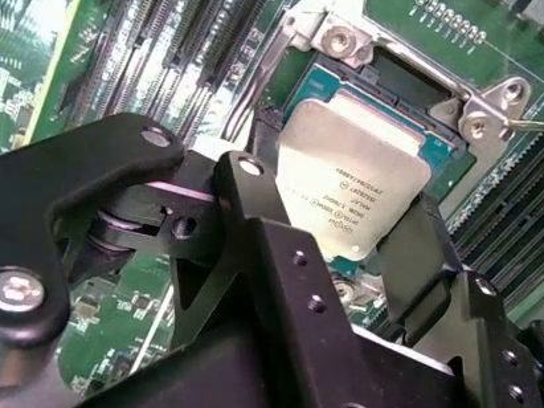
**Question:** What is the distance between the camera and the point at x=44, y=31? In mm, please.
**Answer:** The camera sees the point at x=44, y=31 at a depth of 142mm.

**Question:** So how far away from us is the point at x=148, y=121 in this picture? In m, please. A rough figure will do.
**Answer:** From the viewpoint of this photo, the point at x=148, y=121 is 0.11m away.

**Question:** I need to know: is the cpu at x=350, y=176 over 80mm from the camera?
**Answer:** yes

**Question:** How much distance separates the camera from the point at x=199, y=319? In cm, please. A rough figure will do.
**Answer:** In this image, the depth of the point at x=199, y=319 is roughly 10cm.

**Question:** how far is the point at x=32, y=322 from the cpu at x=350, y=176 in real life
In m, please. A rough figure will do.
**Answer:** The distance separating the cpu at x=350, y=176 and the point at x=32, y=322 is roughly 0.10m.

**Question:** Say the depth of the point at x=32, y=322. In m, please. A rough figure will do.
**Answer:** Measured from the camera, the point at x=32, y=322 is 0.06m away.

